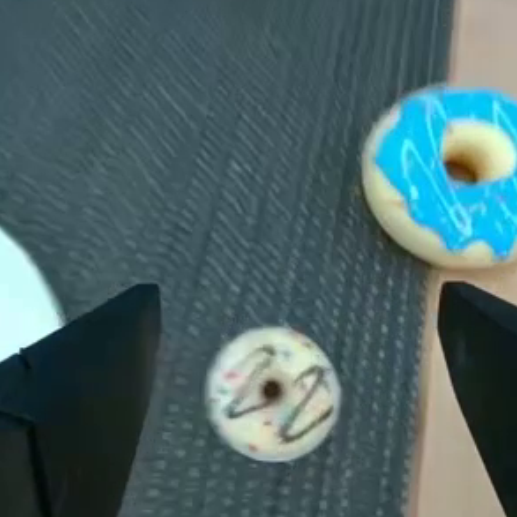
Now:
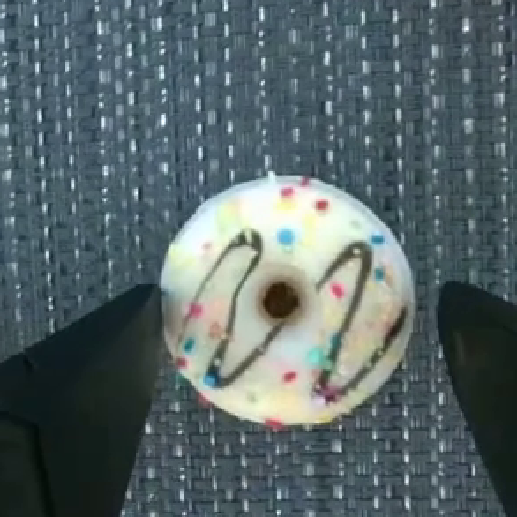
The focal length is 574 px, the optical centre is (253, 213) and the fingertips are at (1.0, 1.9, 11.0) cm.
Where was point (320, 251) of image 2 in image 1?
[299, 365]
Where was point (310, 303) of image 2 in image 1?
[287, 391]
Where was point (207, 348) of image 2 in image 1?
[231, 397]
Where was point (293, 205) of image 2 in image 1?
[294, 339]
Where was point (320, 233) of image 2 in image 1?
[302, 357]
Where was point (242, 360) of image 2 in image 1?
[246, 408]
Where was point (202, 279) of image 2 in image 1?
[245, 364]
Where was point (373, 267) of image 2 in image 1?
[322, 379]
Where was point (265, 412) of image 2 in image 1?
[250, 437]
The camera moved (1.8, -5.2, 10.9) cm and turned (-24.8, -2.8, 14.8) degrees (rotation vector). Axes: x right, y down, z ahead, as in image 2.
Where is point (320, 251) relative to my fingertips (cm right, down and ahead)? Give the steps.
Match in image 1: (299, 365)
Lens distortion: small
Corrected for the turn = (299, 365) rotated by (24.8, 2.8, -14.8) degrees = (332, 95)
Disparity in y = 95 - 251 = -156 px
Pixels from centre = 95 - 213 = -118 px
Depth = (focal length · move down - pixels from centre · move ahead) / disparity = (574 · (-5.2) - (-118) · 10.9) / (-156) = (-2984.8 - (-1286.2)) / (-156) = -1698.6 / (-156) = 10.9 cm
Right of the camera = (x - centre x) · depth / focal length = (320 - 253) · 10.9 / 574 = 1.3 cm
Down from the camera = (y - centre y) · depth / focal length = (251 - 213) · 10.9 / 574 = 0.7 cm
Offset = (right, down, depth) - fingertips = (1.3, 0.7, 10.9) - (1.0, 1.9, 11.0) = (0.3, -1.2, -0.1) cm
Between the fingers? maybe
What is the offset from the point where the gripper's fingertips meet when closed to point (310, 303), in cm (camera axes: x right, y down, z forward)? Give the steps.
Match in image 1: (287, 391)
Lens distortion: small
Corrected for the turn = (287, 391) rotated by (24.8, 2.8, -14.8) degrees = (325, 122)
Disparity in y = 122 - 303 = -181 px
Pixels from centre = 122 - 213 = -91 px
Depth = (focal length · move down - pixels from centre · move ahead) / disparity = (574 · (-5.2) - (-91) · 10.9) / (-181) = (-2984.8 - (-991.9)) / (-181) = -1992.9 / (-181) = 11.0 cm
Right of the camera = (x - centre x) · depth / focal length = (310 - 253) · 11.0 / 574 = 1.1 cm
Down from the camera = (y - centre y) · depth / focal length = (303 - 213) · 11.0 / 574 = 1.7 cm
Offset = (right, down, depth) - fingertips = (1.1, 1.7, 11.0) - (1.0, 1.9, 11.0) = (0.1, -0.2, 0.0) cm
Between the fingers? yes
